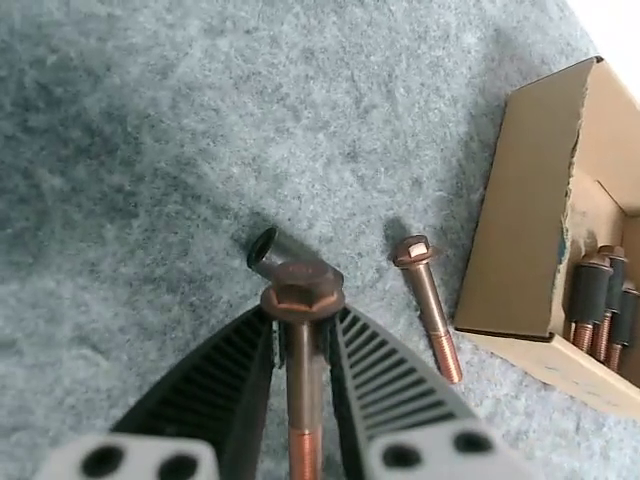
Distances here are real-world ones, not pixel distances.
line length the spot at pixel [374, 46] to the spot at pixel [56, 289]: 17.1 centimetres
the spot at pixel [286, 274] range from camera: 11.0 centimetres
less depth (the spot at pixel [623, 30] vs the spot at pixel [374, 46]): the spot at pixel [374, 46]
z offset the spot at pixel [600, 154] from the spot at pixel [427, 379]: 20.1 centimetres
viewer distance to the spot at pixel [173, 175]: 15.8 centimetres
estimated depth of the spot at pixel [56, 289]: 13.6 centimetres
